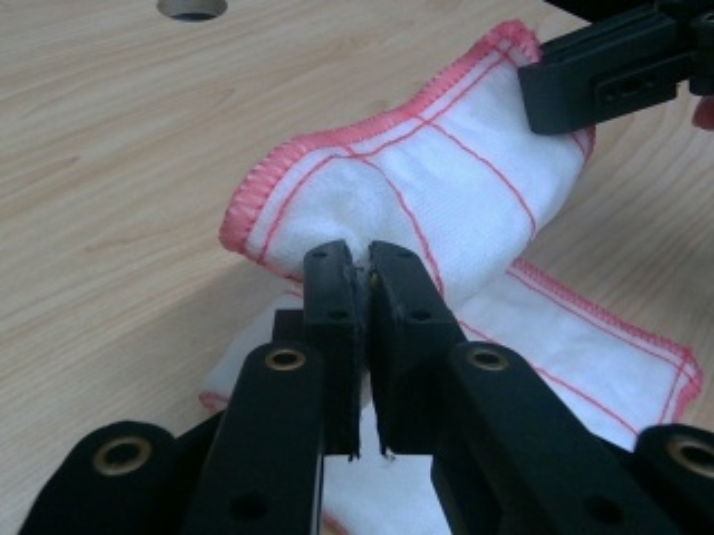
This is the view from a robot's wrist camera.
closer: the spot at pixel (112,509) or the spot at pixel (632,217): spot at pixel (112,509)
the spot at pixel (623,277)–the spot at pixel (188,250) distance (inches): 7.9
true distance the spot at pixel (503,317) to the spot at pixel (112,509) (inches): 7.3
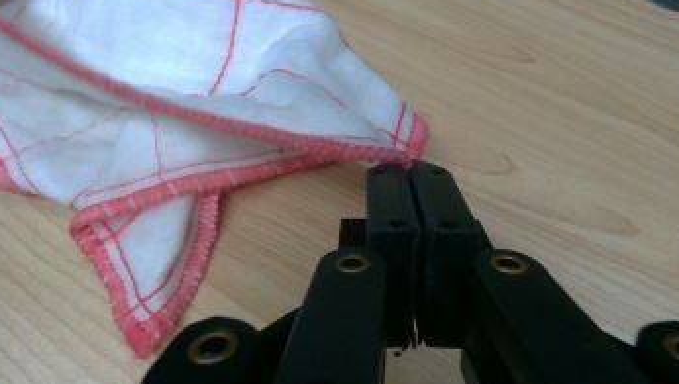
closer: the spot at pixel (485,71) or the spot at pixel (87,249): spot at pixel (87,249)
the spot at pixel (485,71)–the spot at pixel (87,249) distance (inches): 7.1
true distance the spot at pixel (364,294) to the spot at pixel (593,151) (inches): 6.0
